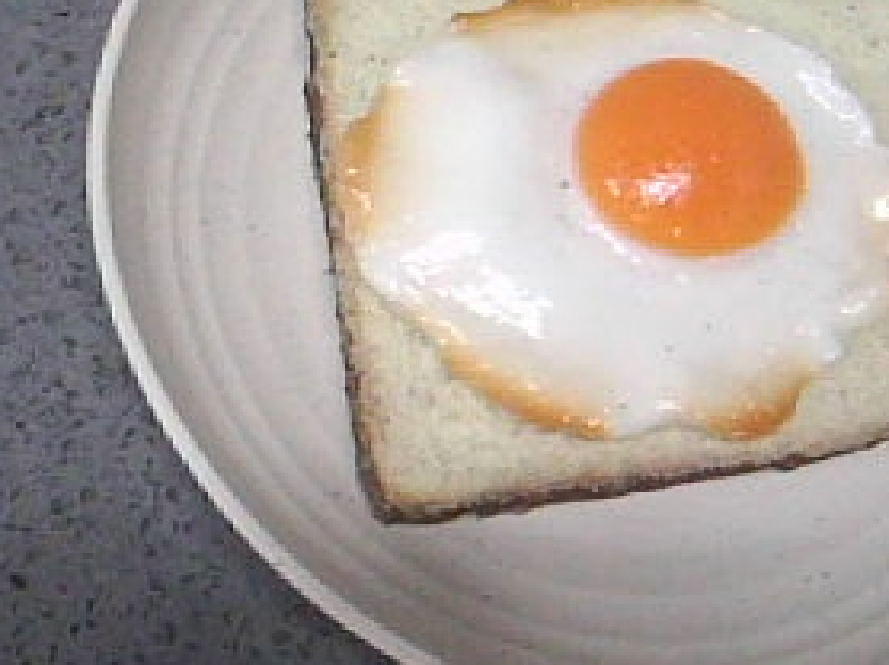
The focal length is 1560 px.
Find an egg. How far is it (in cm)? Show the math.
Location: (631, 203)
Edge pixels: (452, 29), (805, 381)
Apparent size = √((805 - 452)² + (381 - 29)²) = 499 px
Real size ≈ 8.9 cm
Depth = focal length × real size / apparent size = 1560 × 8.9 / 499 = 27.8 cm
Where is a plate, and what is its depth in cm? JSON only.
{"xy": [759, 609], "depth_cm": 26.7}
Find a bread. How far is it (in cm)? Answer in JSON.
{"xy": [439, 449], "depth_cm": 26.0}
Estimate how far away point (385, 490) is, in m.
0.256
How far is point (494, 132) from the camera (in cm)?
28.0
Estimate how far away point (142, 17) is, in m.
0.284
